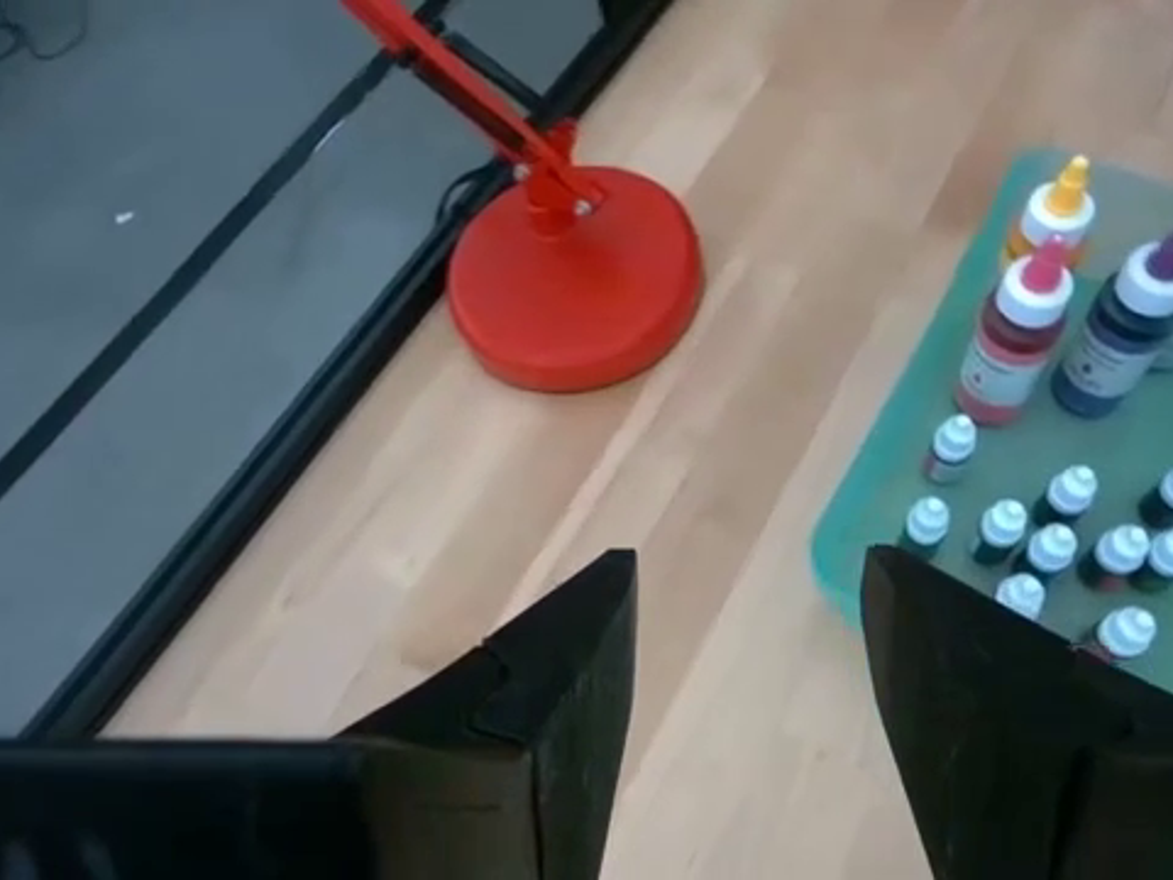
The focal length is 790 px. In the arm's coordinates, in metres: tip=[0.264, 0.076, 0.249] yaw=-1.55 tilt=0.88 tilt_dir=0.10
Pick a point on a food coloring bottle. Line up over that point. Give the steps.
Food coloring bottle: at (1137, 309)
Going straight down, the gripper lands at: (772, 801)
Error right in the image: about 0.162 m
Error up in the image: about 0.175 m
Image right, in the arm's axes = (cos(yaw), sin(yaw)) = (cos(-1.55), sin(-1.55)) = (0.021, -1.000)
Image up, in the arm's axes = (-sin(yaw), cos(yaw)) = (1.000, 0.021)
Move = error right * image right + error up * image up = 0.162 * (0.021, -1.000) + 0.175 * (1.000, 0.021) = (0.178, -0.158) m
Target = tip + move = (0.264, 0.076) + (0.178, -0.158) = (0.442, -0.082) m
Distance to move = sqrt(0.178^2 + (-0.158)^2) = 0.238 m
Lined up to begin with (within 0.02 m)? 0.238 >= 0.02, so no
